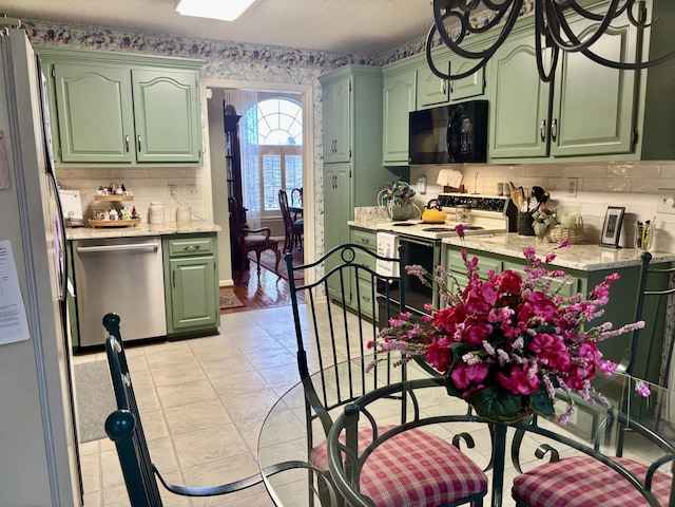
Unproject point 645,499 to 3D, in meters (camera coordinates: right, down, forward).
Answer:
(0.82, 0.65, 1.38)

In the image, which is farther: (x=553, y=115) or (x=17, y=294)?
(x=553, y=115)

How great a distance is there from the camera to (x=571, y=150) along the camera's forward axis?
2957mm

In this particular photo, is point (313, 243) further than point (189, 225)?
Yes

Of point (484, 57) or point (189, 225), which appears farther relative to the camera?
point (189, 225)

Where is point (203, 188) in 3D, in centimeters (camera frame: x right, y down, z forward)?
(-124, -60, 481)

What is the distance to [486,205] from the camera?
13.1ft

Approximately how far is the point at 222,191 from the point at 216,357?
2878 millimetres

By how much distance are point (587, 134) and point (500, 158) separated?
70 cm

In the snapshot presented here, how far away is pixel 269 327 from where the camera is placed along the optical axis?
454 cm

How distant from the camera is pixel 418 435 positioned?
69.1 inches

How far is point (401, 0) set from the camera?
3.63m

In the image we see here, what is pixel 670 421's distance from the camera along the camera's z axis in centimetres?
164

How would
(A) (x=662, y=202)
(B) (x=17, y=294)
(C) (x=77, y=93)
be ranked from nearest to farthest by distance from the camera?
(B) (x=17, y=294) < (A) (x=662, y=202) < (C) (x=77, y=93)

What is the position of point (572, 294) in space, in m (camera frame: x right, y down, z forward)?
(1.20, 0.21, 2.67)

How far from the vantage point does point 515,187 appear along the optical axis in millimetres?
3770

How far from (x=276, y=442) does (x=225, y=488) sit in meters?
0.42

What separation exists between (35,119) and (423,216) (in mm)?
3338

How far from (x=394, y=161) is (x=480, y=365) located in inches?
146

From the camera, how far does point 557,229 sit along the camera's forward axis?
3189 mm

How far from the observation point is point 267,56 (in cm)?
495

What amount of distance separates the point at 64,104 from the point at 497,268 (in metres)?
3.32

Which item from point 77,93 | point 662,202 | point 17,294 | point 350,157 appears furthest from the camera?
point 350,157
